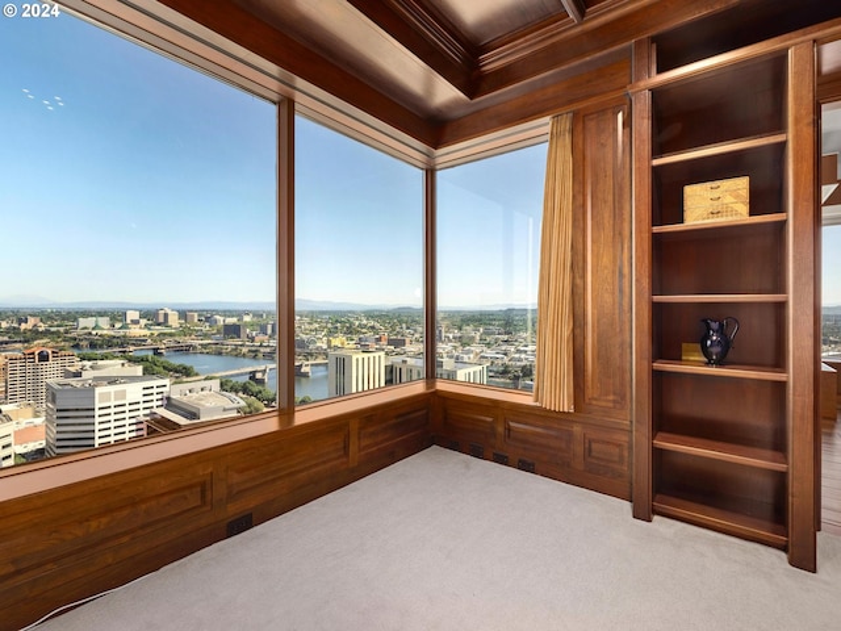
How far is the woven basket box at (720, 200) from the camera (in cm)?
211.9
